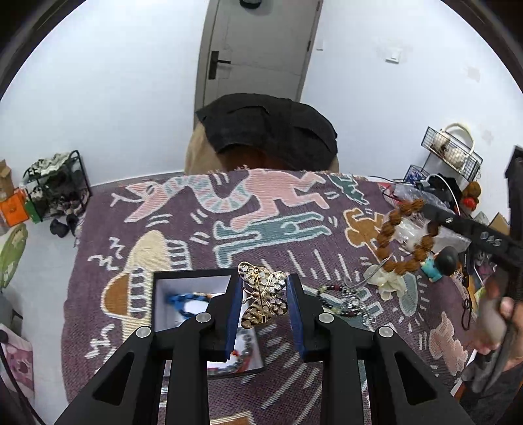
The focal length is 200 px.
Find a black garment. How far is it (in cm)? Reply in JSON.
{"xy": [291, 131], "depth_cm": 59.5}
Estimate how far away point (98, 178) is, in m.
1.286
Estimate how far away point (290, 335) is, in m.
0.226
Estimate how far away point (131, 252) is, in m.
0.268
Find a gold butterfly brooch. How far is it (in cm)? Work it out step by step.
Location: (262, 285)
Endpoints: (261, 266), (264, 323)
Apparent span = sqrt((264 - 261)**2 + (323 - 266)**2) = 57 px
Physical span ~ 4.4 cm
Depth = focal length * physical span / apparent span = 200 * 4.4 / 57 = 15.4 cm
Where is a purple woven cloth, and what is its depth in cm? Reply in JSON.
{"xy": [314, 226], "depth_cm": 38.5}
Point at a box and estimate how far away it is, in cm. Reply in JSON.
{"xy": [202, 282], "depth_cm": 22.3}
